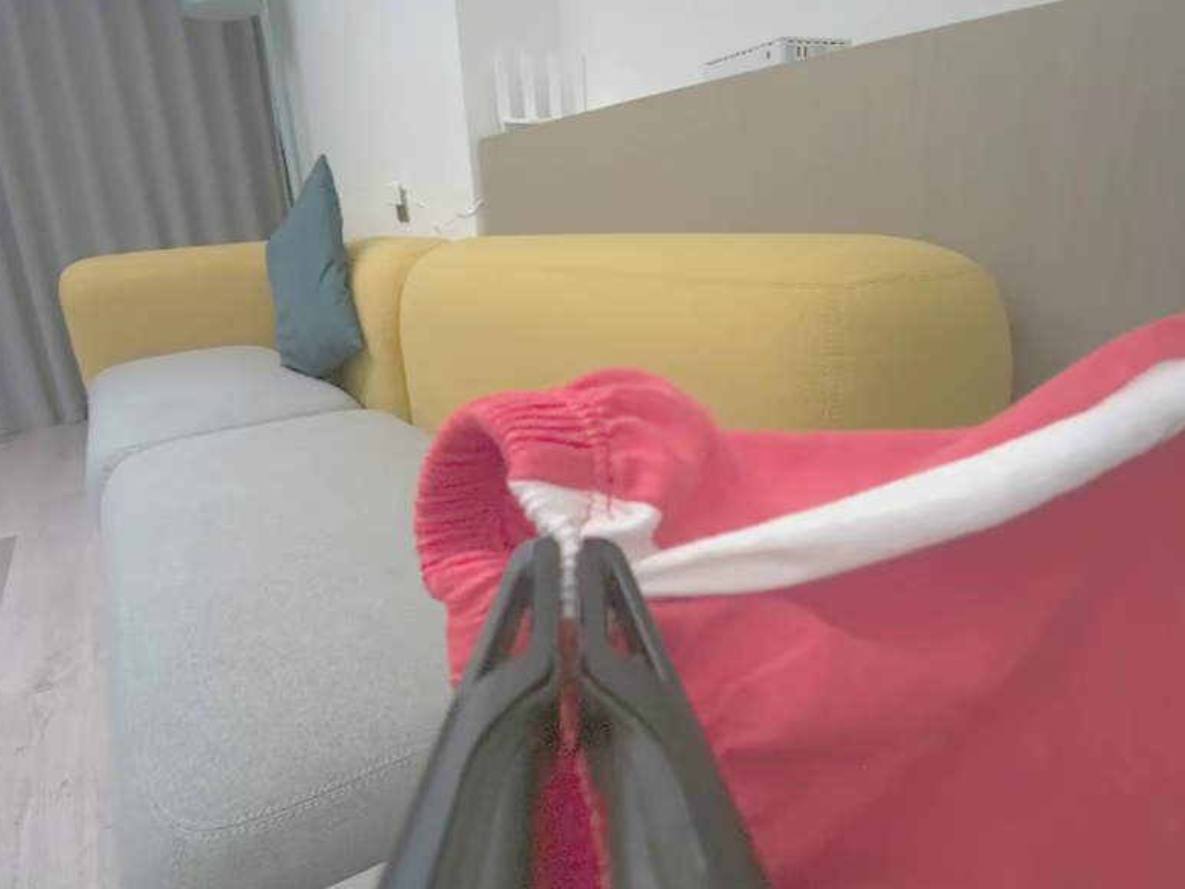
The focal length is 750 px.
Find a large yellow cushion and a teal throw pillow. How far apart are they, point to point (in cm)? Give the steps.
Large yellow cushion: pixel (825, 332), depth ≈ 67.7 cm
Teal throw pillow: pixel (322, 339), depth ≈ 181.4 cm
Offset in the image plane ≈ 85.8 cm
Depth offset = 181.4 − 67.7 = 113.7 cm
Distance = √(offset in the image plane² + depth offset²) = √(85.8² + 113.7²) = 142.4 cm
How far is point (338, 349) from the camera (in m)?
1.796
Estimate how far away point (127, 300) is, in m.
2.459
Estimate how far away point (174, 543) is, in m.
0.962
